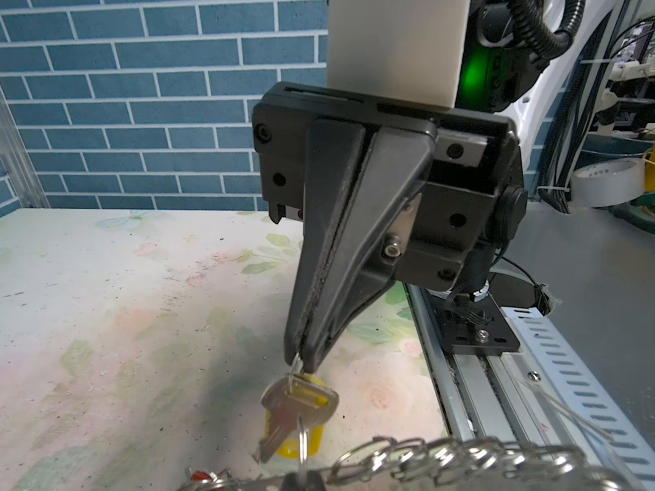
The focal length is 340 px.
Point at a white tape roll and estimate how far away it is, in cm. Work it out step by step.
Pixel: (606, 183)
Opposite edges: (604, 162), (611, 205)
Apparent size = sqrt((611 - 604)**2 + (205 - 162)**2) = 44 px
Physical size ~ 7.1 cm
Depth = focal length * physical size / apparent size = 340 * 7.1 / 44 = 54.9 cm
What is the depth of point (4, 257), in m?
0.500
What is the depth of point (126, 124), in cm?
63.0
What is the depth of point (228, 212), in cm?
61.7
